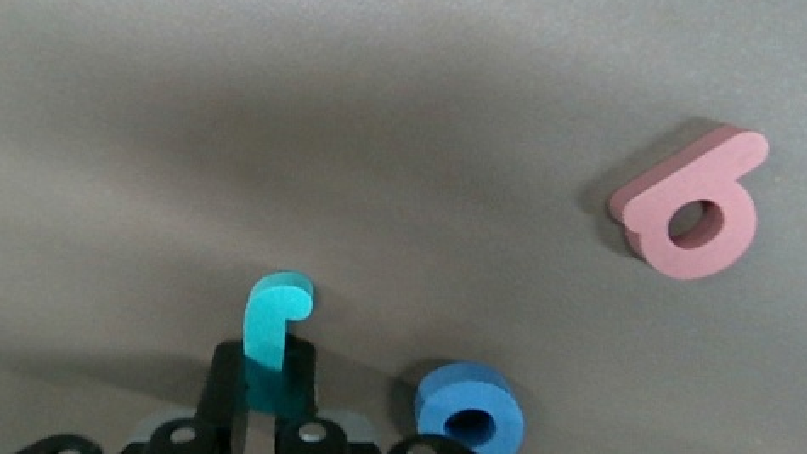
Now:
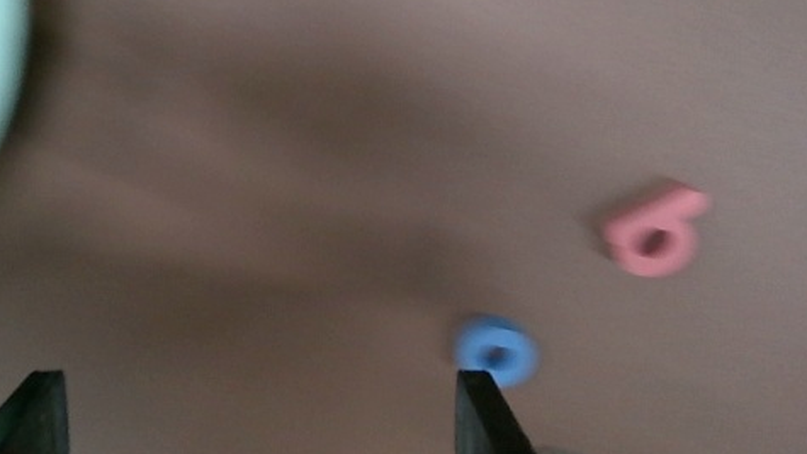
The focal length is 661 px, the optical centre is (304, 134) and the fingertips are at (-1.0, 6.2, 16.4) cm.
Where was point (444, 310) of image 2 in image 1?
[391, 358]
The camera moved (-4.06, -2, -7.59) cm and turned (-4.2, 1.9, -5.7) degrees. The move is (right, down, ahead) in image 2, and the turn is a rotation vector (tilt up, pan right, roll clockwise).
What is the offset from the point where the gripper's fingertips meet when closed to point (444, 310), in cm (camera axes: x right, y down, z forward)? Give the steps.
In image 1: (391, 358)
Lens distortion: small
With the camera's turn undone = (391, 358) rotated by (4.2, -1.9, 5.7) degrees = (347, 311)
Shift in x = 347 − 444 = -97 px
Pixels from centre = 347 − 304 = 43 px
Depth = (focal length × move right − pixels from centre × move ahead) ÷ shift = (661 × (-4.06) − 43 × (-7.59)) ÷ (-97) = (-2683.66 − (-326.37)) ÷ (-97) = -2357.29 ÷ (-97) = 24.3 cm
Right of the camera = (x − centre x) × depth ÷ focal length = (444 − 304) × 24.3 ÷ 661 = 5.1 cm
Down from the camera = (y − centre y) × depth ÷ focal length = (310 − 134) × 24.3 ÷ 661 = 6.5 cm
Offset = (right, down, depth) − fingertips = (5.1, 6.5, 24.3) − (-1.0, 6.2, 16.4) = (6.1, 0.3, 7.9) cm
Would the fingertips close on that exact spot? no
